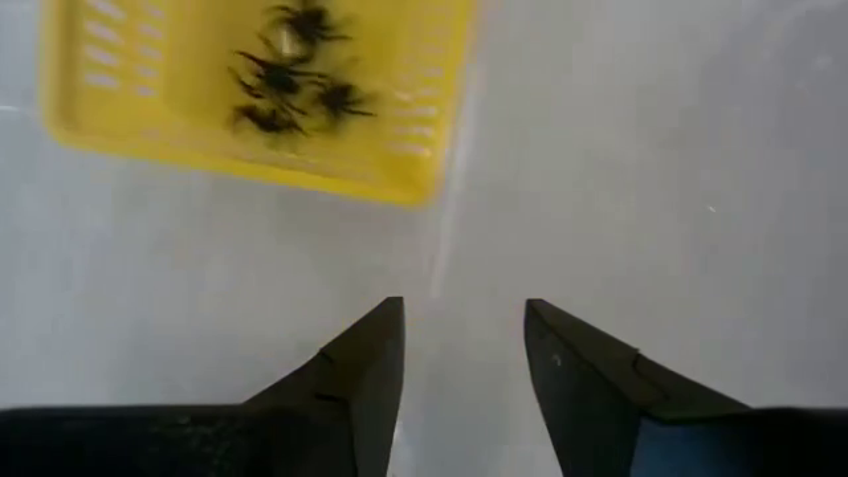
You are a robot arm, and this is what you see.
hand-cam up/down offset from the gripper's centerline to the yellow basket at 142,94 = 5.3 cm up
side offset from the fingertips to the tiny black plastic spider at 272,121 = 7.2 cm to the left
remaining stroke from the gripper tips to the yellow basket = 5.8 cm
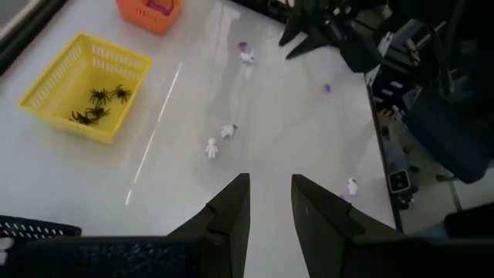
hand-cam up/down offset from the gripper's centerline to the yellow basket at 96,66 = 3.3 cm up
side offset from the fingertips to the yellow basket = 26.3 cm to the left
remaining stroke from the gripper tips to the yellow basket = 32.9 cm
